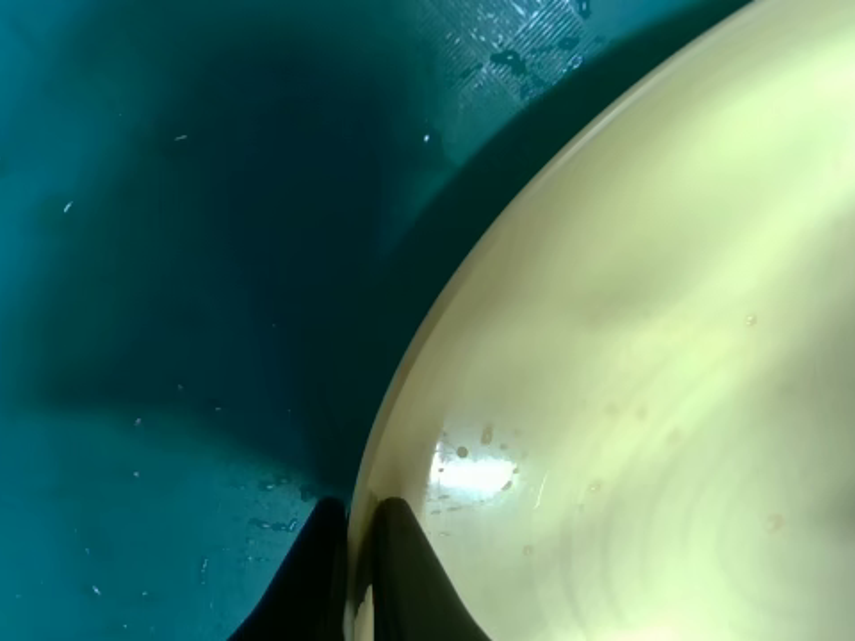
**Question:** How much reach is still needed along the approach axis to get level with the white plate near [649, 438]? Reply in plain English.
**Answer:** Approx. 0.007 m.

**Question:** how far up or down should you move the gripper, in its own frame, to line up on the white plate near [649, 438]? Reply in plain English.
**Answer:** Jog 0.013 m up.

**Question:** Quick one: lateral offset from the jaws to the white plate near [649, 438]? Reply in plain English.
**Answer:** About 0.049 m to the right.

